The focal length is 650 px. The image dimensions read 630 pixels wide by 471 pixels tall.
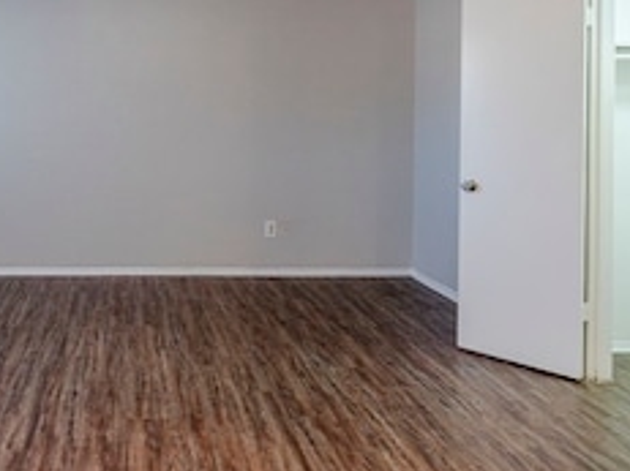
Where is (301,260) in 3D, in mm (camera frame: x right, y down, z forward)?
(-184, 163, 5672)

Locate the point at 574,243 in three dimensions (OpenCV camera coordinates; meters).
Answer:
(1.26, -0.02, 3.98)

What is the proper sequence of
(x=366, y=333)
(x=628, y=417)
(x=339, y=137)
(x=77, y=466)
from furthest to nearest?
(x=339, y=137) > (x=366, y=333) > (x=628, y=417) > (x=77, y=466)

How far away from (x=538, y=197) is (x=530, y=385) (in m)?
0.97

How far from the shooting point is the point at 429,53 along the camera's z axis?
5.40 metres

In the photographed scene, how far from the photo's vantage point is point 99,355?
12.1ft

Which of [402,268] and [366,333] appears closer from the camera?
[366,333]

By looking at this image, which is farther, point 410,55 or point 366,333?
point 410,55

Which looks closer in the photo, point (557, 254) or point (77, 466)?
point (77, 466)

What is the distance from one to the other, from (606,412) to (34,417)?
2.65 meters

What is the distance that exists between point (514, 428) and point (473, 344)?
945 millimetres

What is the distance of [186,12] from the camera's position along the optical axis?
16.4 ft

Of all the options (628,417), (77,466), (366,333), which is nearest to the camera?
(77,466)

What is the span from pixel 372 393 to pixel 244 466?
996mm

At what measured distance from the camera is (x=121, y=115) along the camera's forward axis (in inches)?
197

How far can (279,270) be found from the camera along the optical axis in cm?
562

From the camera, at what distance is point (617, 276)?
4482 mm

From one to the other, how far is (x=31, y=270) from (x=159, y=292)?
1.11 metres

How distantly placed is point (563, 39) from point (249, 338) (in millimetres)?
2423

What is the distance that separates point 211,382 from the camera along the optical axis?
351cm

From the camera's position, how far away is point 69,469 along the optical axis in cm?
259

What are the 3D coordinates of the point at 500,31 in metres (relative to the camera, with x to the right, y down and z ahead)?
(1.01, -1.20, 3.99)

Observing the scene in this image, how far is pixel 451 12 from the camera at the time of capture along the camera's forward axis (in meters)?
5.02
